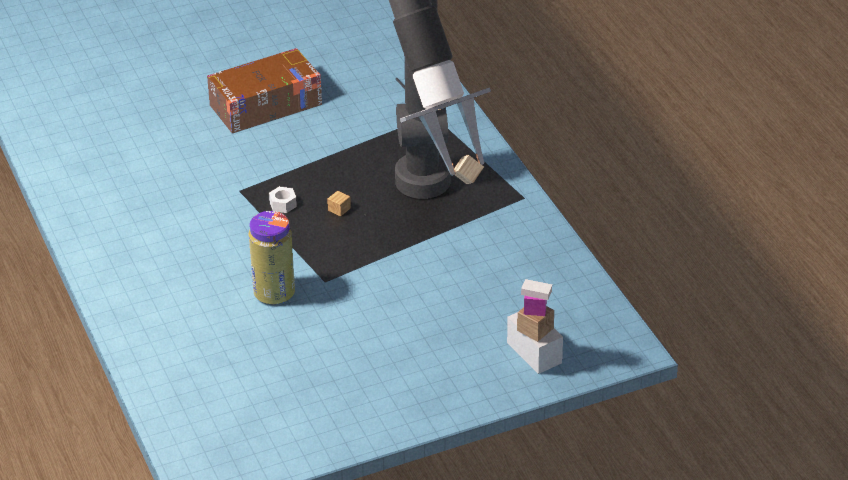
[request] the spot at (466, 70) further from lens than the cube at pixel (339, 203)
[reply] Yes.
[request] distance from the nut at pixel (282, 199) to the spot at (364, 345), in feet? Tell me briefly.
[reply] Around 1.2 feet, point to point.
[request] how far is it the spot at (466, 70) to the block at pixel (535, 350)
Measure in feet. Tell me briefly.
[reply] approx 7.6 feet
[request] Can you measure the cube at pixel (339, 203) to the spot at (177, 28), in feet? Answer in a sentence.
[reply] The distance is about 2.0 feet.
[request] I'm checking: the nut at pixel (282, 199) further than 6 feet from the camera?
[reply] Yes.
